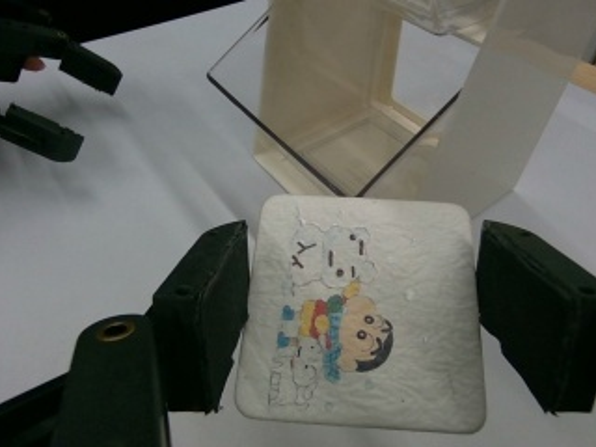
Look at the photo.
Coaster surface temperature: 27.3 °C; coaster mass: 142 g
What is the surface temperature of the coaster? 27.3 °C
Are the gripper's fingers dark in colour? Yes, the gripper's fingers are dark.
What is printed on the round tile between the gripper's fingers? The tile is square with rounded corners, not round, and it has cartoon figures printed on it.
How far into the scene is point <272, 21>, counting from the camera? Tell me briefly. The photo places point <272, 21> at a depth of 23.7 cm.
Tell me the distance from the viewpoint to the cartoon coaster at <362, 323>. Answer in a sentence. From the viewpoint of this photo, the cartoon coaster at <362, 323> is 8.6 cm away.
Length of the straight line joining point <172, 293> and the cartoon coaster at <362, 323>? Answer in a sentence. As the crow flies, point <172, 293> to the cartoon coaster at <362, 323> is 4.0 cm.
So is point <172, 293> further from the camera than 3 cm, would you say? yes
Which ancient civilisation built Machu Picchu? The Inca
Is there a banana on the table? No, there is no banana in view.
